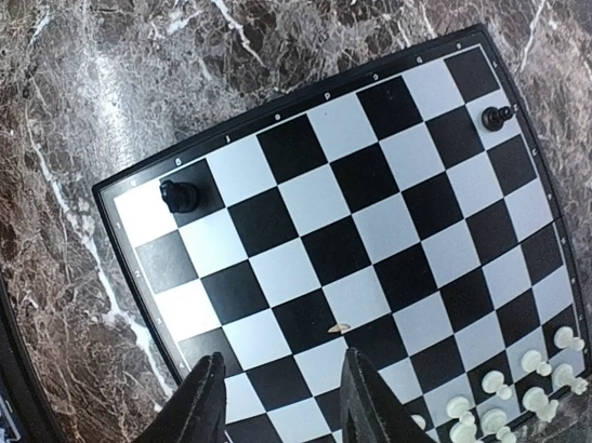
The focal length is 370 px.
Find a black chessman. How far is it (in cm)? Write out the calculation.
Position in the image: (180, 195)
Opposite edges: (180, 183), (180, 213)
Size in pixels = 213 − 183 = 30 px
Physical size ≈ 1.7 cm
Depth = focal length × physical size / size in pixels = 370 × 1.7 / 30 = 21.0 cm
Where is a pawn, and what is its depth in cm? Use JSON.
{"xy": [565, 339], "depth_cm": 19.2}
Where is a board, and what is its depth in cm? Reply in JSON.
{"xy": [365, 205], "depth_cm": 20.6}
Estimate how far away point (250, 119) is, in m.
0.21
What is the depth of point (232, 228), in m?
0.21
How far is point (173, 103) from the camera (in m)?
0.23
